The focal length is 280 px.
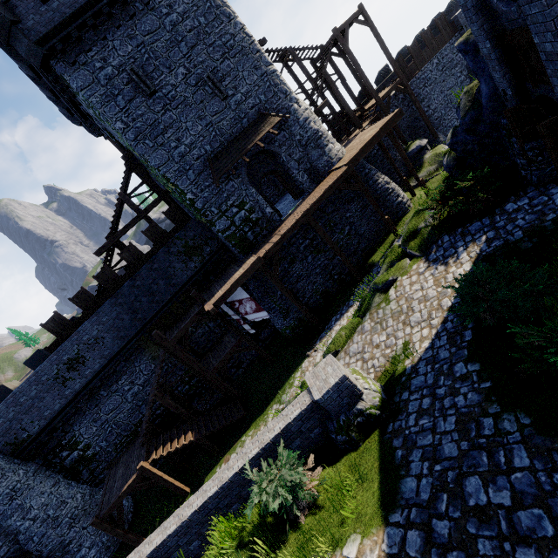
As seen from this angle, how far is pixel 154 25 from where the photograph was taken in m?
15.0

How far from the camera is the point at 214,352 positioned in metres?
18.7

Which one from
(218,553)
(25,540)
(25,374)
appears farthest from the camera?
(25,374)

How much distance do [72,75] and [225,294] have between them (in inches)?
532

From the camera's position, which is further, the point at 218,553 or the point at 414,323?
the point at 414,323

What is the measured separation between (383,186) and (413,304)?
12.1m

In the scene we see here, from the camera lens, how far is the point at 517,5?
6047 millimetres

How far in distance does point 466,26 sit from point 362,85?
401 inches

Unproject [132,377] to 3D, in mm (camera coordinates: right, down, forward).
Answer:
(-9700, 6476, 18422)

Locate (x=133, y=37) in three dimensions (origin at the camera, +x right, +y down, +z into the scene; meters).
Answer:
(-7.68, -12.76, 14.77)

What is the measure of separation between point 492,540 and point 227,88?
802 inches

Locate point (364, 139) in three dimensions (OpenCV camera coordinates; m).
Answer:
(5.54, -9.12, 18.19)

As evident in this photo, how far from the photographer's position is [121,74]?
14.8 metres

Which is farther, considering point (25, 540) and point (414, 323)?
point (25, 540)

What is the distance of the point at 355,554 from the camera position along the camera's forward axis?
13.8 feet

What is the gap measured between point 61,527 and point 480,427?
69.3ft

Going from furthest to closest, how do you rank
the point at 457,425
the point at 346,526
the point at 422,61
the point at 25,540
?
the point at 422,61, the point at 25,540, the point at 457,425, the point at 346,526

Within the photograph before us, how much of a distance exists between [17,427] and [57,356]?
14.4 feet

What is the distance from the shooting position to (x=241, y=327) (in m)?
21.0

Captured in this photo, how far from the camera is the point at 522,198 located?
9.05m

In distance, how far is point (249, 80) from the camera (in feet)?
55.4

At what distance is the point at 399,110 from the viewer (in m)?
17.2
